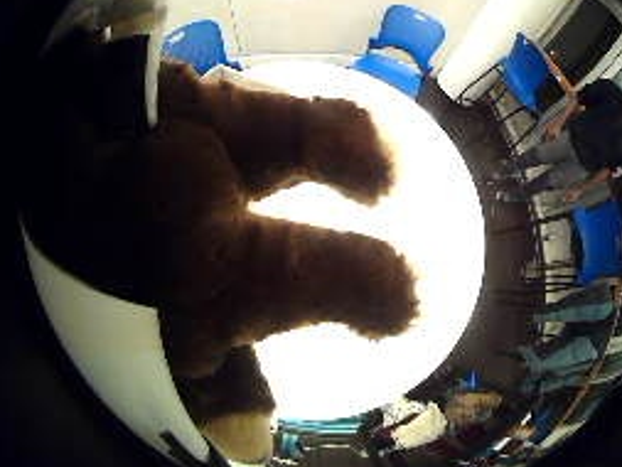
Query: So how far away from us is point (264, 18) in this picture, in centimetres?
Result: 89.5
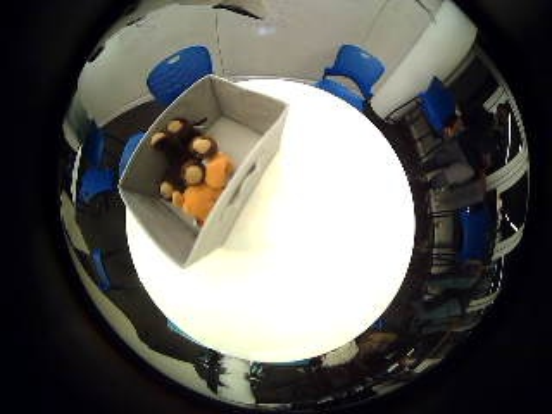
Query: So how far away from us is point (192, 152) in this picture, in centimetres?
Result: 22.1
